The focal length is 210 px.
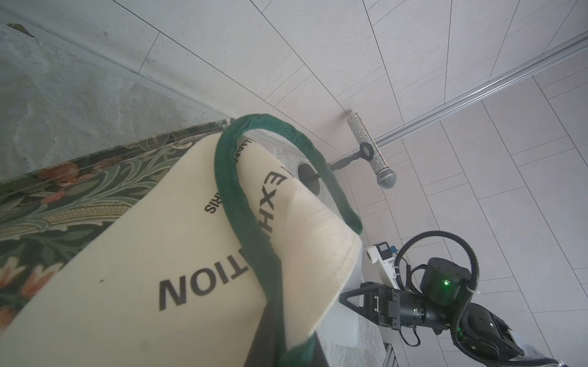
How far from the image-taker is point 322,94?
0.523 metres

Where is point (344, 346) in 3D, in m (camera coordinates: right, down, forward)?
(0.151, 0.376, 0.530)

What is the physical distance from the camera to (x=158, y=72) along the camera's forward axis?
0.355m

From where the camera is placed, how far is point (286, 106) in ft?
1.738

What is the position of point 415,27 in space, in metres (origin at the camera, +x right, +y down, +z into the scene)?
(0.262, -0.313, 0.415)

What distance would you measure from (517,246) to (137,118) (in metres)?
1.002

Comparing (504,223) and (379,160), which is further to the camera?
(504,223)

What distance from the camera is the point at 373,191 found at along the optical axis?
34.28 inches

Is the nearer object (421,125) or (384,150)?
(421,125)

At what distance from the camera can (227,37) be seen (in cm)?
33.9

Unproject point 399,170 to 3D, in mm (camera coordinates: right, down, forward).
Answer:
(450, -77, 817)

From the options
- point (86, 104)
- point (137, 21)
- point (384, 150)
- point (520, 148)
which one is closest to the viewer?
point (86, 104)

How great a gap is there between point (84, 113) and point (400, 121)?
865 mm

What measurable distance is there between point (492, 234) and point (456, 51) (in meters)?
0.531

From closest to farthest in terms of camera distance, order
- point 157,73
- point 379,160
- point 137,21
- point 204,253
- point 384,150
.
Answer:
point 204,253 < point 137,21 < point 157,73 < point 379,160 < point 384,150

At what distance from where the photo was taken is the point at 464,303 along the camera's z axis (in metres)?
0.366

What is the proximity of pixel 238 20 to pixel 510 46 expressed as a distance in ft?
2.289

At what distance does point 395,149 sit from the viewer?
2.713 feet

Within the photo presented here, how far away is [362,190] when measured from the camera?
2.951 feet

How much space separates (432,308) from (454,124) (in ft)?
2.052

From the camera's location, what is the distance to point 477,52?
0.526 metres

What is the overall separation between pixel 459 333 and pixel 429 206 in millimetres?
478

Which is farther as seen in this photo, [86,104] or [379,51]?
[379,51]
